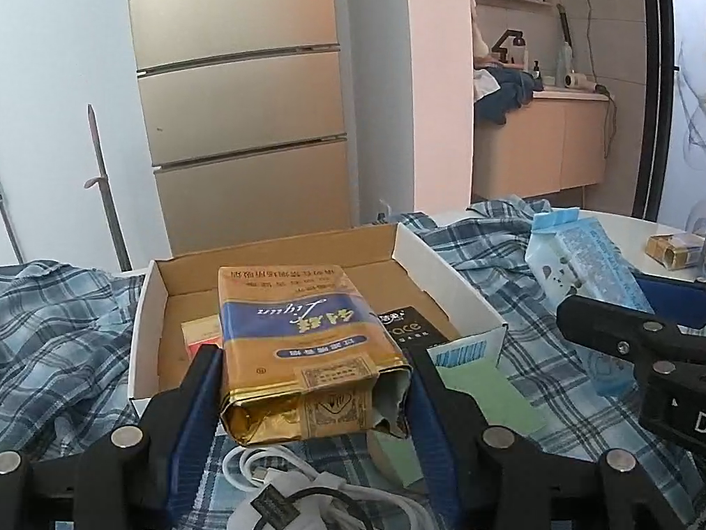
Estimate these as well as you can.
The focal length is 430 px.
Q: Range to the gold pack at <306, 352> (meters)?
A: 0.115 meters.
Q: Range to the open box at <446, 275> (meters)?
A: 0.336 meters.
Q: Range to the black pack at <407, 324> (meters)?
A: 0.301 meters.
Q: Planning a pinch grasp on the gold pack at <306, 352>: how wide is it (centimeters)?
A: 4.8 centimeters.
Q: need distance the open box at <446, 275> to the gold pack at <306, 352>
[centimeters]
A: 24.7 centimeters.
